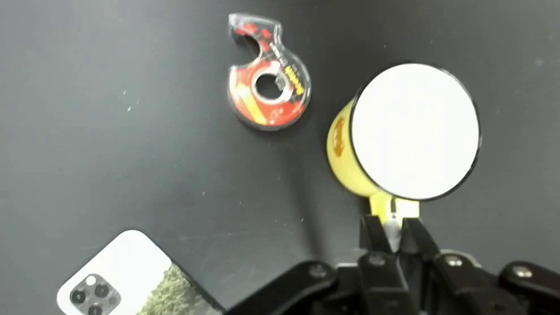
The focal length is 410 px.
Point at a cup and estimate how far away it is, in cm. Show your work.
Location: (403, 137)
Endpoints: (358, 91), (456, 188)
Apparent size = √((456 − 358)² + (188 − 91)²) = 138 px
True size ≈ 9.3 cm
Depth = focal length × true size / apparent size = 410 × 9.3 / 138 = 27.6 cm
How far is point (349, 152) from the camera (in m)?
0.28
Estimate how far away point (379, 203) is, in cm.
32.7
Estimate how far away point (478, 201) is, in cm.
38.6
